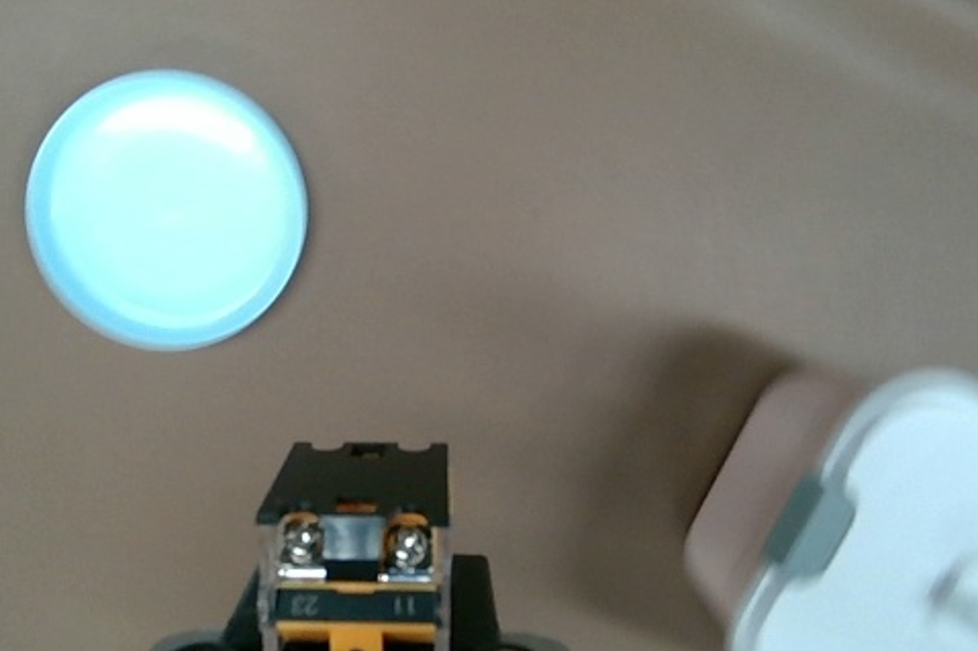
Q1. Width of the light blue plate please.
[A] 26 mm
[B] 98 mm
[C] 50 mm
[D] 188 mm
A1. [D]

